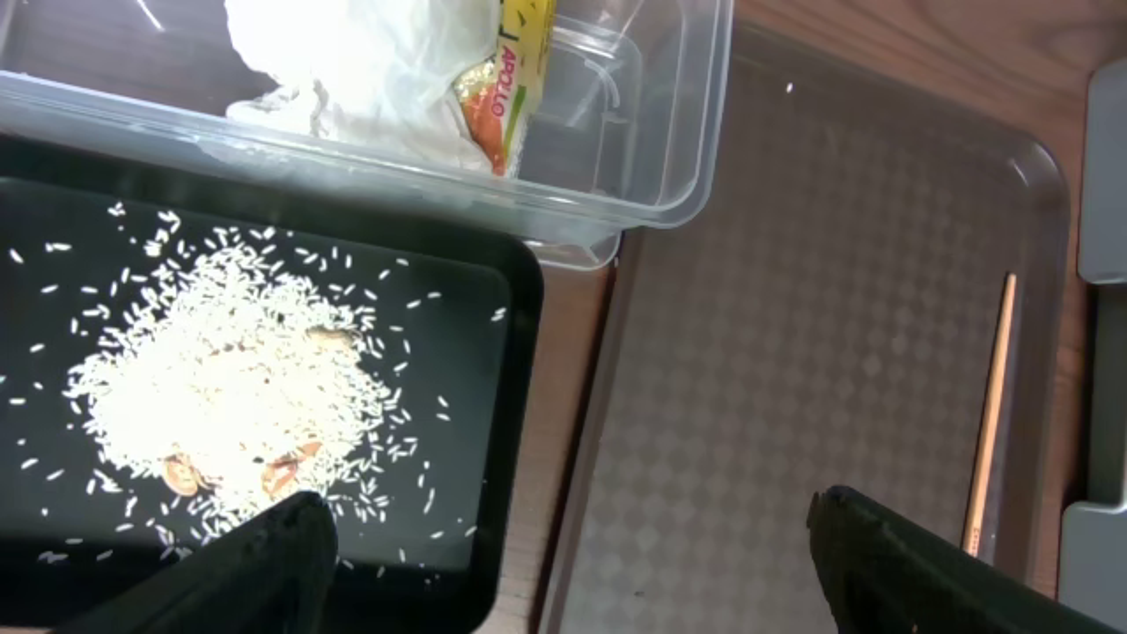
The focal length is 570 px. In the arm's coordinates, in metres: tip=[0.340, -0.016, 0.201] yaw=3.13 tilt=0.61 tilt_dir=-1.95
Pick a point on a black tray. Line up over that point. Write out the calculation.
Black tray: pixel (60, 184)
Where the gripper would land: (468, 425)
Error right in the image ≈ -0.191 m
Error up in the image ≈ 0.113 m
Image right, in the arm's axes = (cos(yaw), sin(yaw)) = (cos(3.13), sin(3.13)) = (-1.000, 0.012)
Image up, in the arm's axes = (-sin(yaw), cos(yaw)) = (-0.012, -1.000)
Move = error right * image right + error up * image up = -0.191 * (-1.000, 0.012) + 0.113 * (-0.012, -1.000) = (0.190, -0.115) m
Target = tip + move = (0.340, -0.016) + (0.190, -0.115) = (0.530, -0.131) m
Length of the move = sqrt(0.190^2 + (-0.115)^2) = 0.222 m
Lined up before moving (within 0.02 m)? 0.222 >= 0.02, so no
